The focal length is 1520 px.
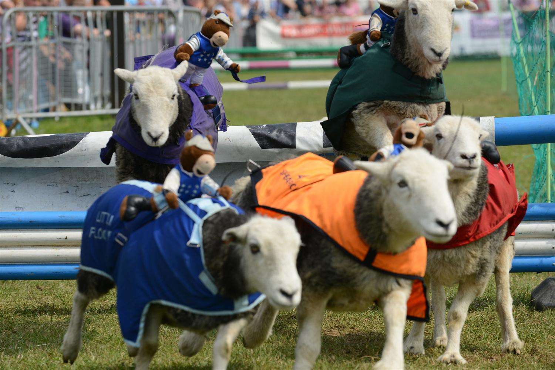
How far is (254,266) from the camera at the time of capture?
684 cm

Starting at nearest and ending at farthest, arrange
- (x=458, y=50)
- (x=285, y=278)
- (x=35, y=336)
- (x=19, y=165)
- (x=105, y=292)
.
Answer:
(x=285, y=278), (x=105, y=292), (x=35, y=336), (x=19, y=165), (x=458, y=50)

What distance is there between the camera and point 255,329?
8484mm

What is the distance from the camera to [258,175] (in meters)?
9.23

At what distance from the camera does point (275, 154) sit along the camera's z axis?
497 inches

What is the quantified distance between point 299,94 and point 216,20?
98.0 feet

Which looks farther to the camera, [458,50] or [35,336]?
[458,50]

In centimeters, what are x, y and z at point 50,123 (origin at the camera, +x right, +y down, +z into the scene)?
(-383, -104, 2573)

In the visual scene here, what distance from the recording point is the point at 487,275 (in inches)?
362

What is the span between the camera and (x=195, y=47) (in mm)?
10398

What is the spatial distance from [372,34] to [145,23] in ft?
49.8

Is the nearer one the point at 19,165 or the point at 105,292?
the point at 105,292

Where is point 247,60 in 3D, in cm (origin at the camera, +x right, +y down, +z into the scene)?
(-107, -447, 5469)

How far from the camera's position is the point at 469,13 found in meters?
59.2

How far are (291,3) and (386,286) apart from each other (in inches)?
2007

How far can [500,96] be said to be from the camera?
35.4m

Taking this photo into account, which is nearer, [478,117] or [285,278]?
[285,278]

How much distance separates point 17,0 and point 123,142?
63.2 ft

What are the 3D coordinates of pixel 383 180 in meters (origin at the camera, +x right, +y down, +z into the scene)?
(0.51, -0.02, 7.31)

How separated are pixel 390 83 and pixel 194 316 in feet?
11.3

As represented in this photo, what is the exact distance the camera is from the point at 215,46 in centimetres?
1046

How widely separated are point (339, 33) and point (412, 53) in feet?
156

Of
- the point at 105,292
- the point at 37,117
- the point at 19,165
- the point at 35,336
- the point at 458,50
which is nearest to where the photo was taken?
the point at 105,292
